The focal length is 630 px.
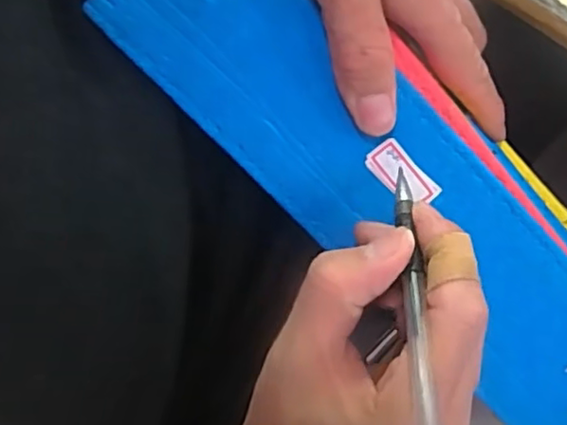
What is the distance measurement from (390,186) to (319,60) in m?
0.06

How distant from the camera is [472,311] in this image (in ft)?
0.71

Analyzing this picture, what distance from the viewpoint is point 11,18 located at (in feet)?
0.82

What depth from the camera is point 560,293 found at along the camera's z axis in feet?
0.91

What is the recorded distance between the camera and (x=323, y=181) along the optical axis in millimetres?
287

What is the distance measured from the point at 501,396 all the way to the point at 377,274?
0.12 meters

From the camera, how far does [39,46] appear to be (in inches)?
10.23

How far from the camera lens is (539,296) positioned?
0.28 m

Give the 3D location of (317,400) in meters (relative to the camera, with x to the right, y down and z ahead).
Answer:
(0.014, 0.069, 0.239)

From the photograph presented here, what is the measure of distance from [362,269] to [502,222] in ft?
0.27

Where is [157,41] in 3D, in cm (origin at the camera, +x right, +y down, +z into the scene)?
(-5.0, -7.3, 28.1)

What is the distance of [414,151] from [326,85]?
47mm

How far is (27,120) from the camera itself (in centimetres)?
24.0

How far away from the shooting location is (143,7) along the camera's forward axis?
0.28 m

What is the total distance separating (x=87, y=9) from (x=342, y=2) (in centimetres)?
11.2

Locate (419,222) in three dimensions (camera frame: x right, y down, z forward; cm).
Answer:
(5.3, 0.4, 23.8)

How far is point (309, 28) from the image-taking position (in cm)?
26.5
